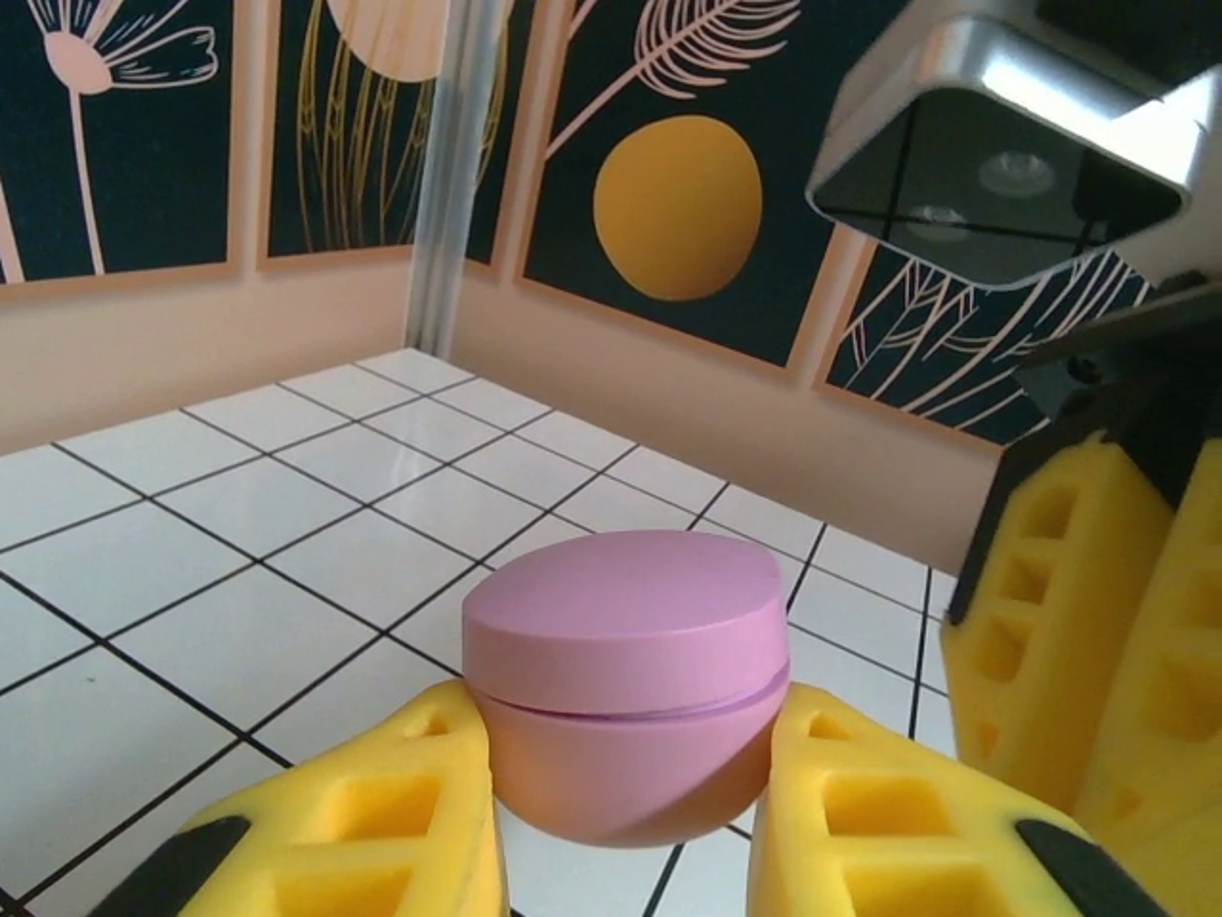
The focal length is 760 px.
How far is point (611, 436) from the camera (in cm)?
77.6
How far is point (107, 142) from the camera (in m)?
0.500
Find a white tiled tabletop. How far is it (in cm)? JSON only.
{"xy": [231, 633], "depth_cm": 41.0}
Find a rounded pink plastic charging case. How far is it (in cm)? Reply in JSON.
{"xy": [629, 669], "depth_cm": 7.5}
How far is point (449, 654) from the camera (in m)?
0.437
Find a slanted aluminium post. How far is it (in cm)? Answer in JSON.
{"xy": [449, 172], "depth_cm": 81.4}
